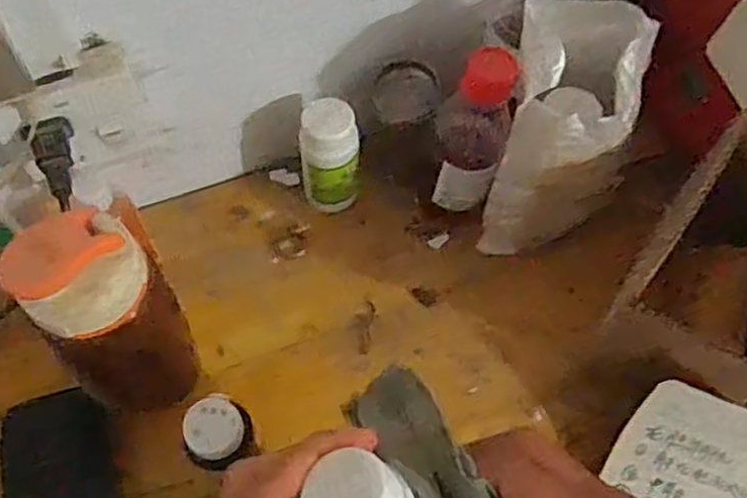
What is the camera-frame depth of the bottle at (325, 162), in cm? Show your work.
Edge pixels: (329, 96), (329, 213)
True size parallel to the image plane: about 8.3 cm
Size in pixels = 213 - 96 = 117 px
Focal length: about 740 px
Depth = focal length * true size / size in pixels = 740 * 8.3 / 117 = 52.5 cm
